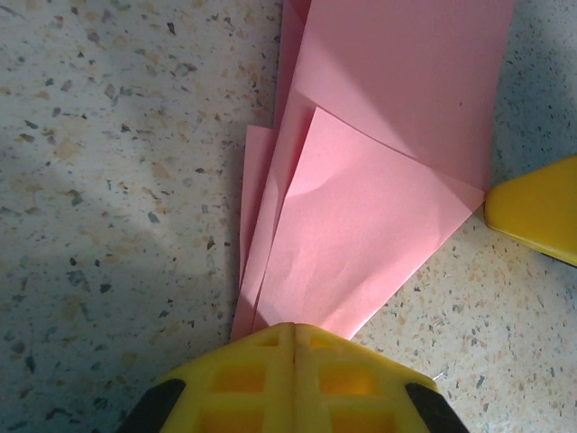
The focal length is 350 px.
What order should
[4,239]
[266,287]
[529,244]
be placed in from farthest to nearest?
[529,244] → [266,287] → [4,239]

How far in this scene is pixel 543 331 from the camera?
0.15 metres

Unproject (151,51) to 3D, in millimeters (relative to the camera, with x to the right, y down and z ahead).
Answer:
(-36, -43, 92)

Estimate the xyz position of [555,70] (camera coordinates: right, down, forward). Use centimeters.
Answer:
(15.5, -8.4, 20.1)

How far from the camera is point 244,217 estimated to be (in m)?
0.10

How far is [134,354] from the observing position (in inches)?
3.11

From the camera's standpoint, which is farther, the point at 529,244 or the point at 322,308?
the point at 529,244

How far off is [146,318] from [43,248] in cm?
2.7

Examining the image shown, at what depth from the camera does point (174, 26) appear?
9.6cm

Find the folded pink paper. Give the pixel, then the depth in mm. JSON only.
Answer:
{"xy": [379, 180], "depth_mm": 118}

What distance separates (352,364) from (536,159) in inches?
6.48

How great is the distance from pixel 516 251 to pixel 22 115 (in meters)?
0.18

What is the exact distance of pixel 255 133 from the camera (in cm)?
10.2

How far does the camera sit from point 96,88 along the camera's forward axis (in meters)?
0.08

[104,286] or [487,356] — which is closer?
[104,286]

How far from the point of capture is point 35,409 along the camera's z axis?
69mm

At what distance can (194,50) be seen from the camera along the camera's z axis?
0.321 ft
